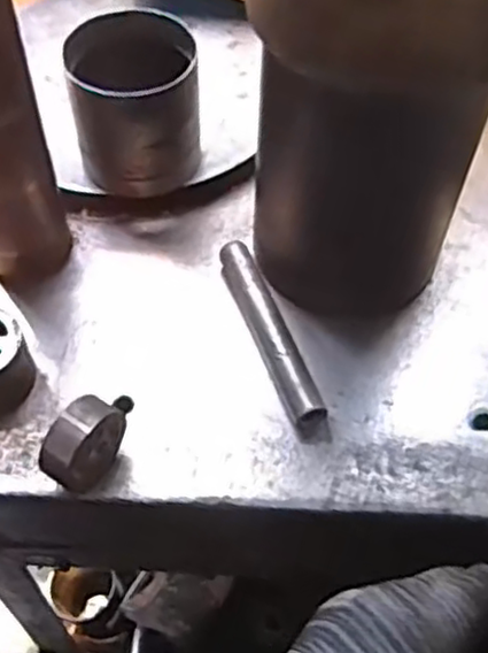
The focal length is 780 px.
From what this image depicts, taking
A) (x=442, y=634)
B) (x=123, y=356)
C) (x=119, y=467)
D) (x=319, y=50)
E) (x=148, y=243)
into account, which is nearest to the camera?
(x=442, y=634)

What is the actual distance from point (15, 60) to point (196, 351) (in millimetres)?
204

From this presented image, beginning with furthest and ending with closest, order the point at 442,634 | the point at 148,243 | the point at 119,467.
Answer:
the point at 148,243, the point at 119,467, the point at 442,634

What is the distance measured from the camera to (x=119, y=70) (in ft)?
1.800

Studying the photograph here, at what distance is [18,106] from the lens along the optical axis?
0.451 m

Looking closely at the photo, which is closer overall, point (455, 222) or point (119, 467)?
point (119, 467)

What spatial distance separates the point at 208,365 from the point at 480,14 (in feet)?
0.863

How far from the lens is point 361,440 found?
0.473 meters

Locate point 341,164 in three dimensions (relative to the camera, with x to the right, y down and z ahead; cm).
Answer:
(5.5, -9.0, 44.2)

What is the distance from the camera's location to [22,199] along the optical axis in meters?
0.492

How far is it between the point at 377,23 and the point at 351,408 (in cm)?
23.0

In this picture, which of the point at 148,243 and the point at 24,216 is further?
the point at 148,243

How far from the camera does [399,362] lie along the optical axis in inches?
19.97

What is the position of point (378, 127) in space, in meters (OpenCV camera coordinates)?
(0.069, -0.103, 0.410)

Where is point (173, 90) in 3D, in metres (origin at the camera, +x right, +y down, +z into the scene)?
(-0.044, -0.148, 0.497)

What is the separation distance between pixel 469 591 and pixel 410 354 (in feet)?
0.657

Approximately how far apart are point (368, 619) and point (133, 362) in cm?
23.5

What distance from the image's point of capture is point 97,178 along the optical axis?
55.7cm

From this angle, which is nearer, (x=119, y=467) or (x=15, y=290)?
(x=119, y=467)

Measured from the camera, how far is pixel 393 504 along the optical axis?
1.483 feet

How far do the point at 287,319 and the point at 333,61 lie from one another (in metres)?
0.184

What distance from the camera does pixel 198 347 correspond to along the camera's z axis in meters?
0.516

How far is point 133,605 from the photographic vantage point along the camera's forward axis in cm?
67.4
